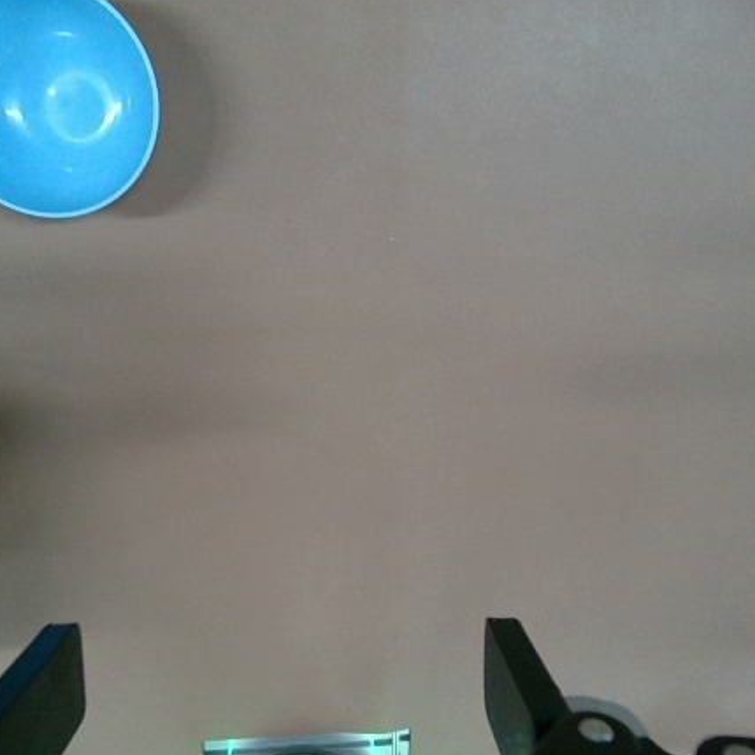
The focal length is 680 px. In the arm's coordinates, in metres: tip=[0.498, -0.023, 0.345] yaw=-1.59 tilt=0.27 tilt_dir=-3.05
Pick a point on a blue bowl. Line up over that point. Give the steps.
Blue bowl: at (37, 74)
Spot straight below the gripper: (300, 294)
Error right in the image ≈ -0.163 m
Error up in the image ≈ 0.151 m
Image right, in the arm's axes = (cos(yaw), sin(yaw)) = (cos(-1.59), sin(-1.59)) = (-0.019, -1.000)
Image up, in the arm's axes = (-sin(yaw), cos(yaw)) = (1.000, -0.019)
Move = error right × image right + error up × image up = -0.163 × (-0.019, -1.000) + 0.151 × (1.000, -0.019) = (0.154, 0.160) m
Goal = tip + move = (0.498, -0.023) + (0.154, 0.160) = (0.652, 0.137) m
Distance to move = √(0.154² + 0.160²) = 0.222 m
Lined up already (within 0.02 m)? 0.222 ≥ 0.02, so no
